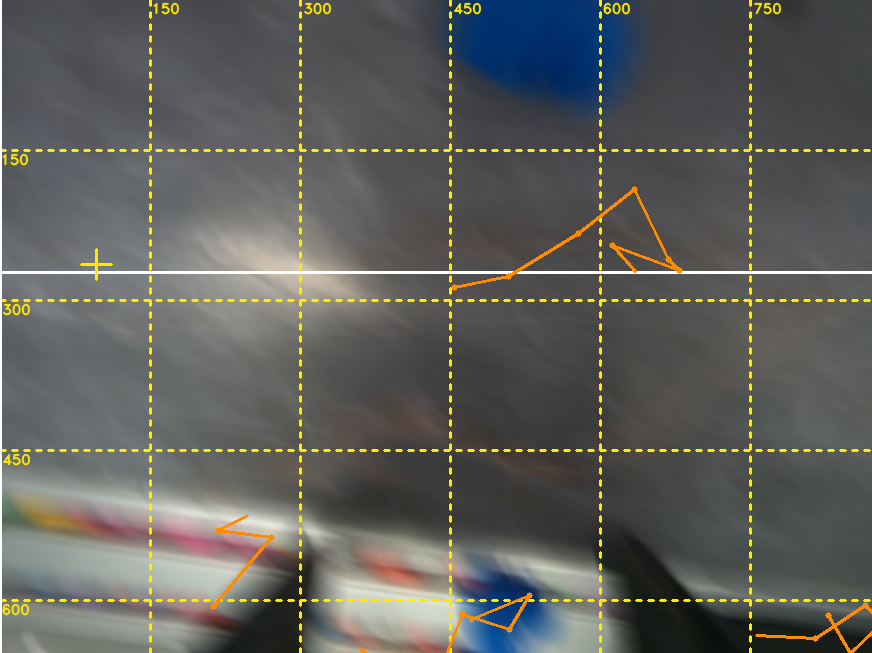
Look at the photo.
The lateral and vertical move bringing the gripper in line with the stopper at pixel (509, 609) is ten millimetres to the right and eleven millimetres down.
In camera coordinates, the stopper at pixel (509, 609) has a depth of ninety-seven millimetres.
